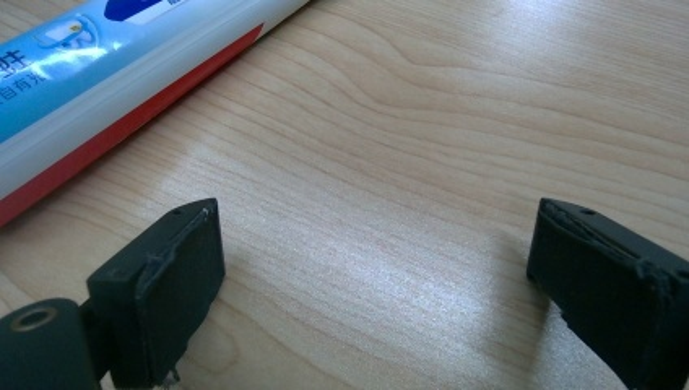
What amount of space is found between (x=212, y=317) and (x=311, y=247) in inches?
1.30

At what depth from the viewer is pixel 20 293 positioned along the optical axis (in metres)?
0.100

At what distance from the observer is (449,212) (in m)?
0.110

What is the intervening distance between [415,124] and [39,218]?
4.98 inches

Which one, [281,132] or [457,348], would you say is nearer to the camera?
[457,348]

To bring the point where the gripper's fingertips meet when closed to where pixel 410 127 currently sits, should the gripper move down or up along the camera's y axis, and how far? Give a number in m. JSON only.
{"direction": "up", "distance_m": 0.030}

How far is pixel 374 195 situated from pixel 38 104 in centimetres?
9.6

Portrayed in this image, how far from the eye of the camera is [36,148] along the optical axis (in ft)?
0.310

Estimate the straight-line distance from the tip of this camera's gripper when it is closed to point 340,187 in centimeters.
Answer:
1.3

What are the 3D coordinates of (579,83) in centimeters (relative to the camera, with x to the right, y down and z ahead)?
(9.0, -4.3, 13.4)

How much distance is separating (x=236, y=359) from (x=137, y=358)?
0.038m

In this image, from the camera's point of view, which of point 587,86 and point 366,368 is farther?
point 587,86

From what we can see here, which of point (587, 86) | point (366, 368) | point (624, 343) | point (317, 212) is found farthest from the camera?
point (587, 86)

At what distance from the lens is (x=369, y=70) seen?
0.138 metres

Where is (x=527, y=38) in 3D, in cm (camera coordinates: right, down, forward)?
(7.7, -6.5, 14.6)

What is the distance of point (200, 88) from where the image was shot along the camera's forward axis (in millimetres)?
135

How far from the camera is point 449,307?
9.7 cm

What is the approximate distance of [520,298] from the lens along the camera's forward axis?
98 millimetres

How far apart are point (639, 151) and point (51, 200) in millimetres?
197

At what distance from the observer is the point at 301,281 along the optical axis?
101 millimetres

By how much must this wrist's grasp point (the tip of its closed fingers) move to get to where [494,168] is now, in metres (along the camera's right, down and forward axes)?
(0.041, -0.015, 0.005)

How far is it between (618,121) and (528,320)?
8.4cm

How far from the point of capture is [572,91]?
0.133 m

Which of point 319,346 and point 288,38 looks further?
point 288,38

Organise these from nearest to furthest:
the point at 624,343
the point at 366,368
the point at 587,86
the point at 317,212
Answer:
the point at 624,343, the point at 366,368, the point at 317,212, the point at 587,86

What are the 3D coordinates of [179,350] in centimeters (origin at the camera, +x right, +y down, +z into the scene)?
(-3.2, 3.0, 6.8)

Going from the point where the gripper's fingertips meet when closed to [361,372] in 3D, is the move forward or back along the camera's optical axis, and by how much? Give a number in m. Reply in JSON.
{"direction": "back", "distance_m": 0.022}
